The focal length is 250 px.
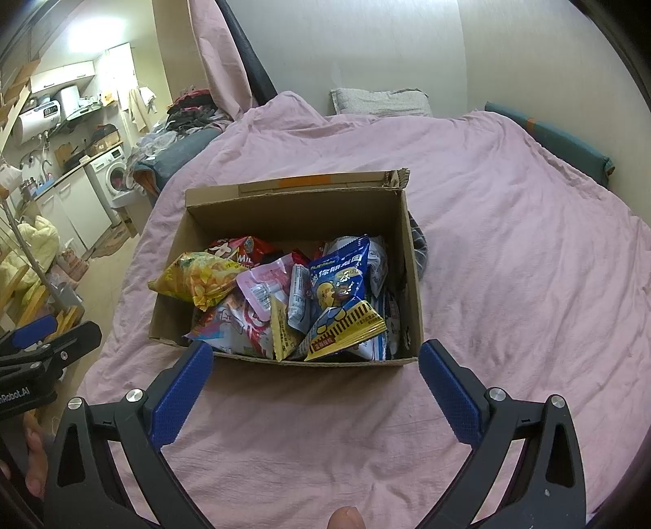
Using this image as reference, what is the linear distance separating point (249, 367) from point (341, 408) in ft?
0.395

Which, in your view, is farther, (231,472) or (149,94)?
(149,94)

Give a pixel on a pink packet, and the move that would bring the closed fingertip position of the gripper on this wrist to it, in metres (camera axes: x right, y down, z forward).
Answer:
(260, 285), offset (-0.063, -0.021, 0.151)

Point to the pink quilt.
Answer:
(508,243)

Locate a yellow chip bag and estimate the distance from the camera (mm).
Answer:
(199, 280), 234 mm

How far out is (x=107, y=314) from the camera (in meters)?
1.119

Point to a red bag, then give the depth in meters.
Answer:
(243,248), 0.302 meters

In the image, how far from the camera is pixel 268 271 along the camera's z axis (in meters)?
0.296

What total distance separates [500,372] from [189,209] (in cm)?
44.2

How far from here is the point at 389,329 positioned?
267mm

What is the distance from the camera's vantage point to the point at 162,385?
6.9 centimetres

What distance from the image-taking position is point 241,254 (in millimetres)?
297

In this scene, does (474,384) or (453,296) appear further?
(453,296)

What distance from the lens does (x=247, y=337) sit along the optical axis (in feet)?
0.798

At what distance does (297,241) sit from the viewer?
36.6 centimetres

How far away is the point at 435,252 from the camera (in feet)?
1.235

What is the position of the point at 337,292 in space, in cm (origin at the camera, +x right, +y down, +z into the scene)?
(1.9, 1.9, 21.4)

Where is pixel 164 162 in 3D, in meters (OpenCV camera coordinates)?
(-0.383, -0.276, 0.509)

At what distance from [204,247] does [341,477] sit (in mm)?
344

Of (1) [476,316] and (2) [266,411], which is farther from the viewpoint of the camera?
(1) [476,316]

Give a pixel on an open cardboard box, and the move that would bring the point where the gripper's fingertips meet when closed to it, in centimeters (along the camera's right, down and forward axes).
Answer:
(293, 212), offset (-2.9, -11.0, 17.9)

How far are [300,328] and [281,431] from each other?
0.113 m

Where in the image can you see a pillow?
[380,101]
